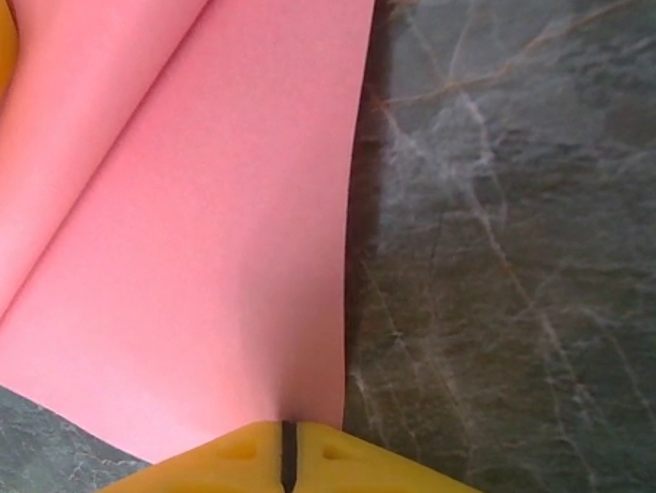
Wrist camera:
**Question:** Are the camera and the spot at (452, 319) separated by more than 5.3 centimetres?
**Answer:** Yep.

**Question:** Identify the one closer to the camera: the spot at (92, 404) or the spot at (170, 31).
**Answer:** The spot at (170, 31).

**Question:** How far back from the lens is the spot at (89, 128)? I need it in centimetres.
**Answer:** 8.0 centimetres.

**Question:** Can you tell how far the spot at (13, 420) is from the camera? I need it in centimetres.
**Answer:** 14.5 centimetres.

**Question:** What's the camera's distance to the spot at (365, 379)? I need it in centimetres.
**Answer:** 8.2 centimetres.

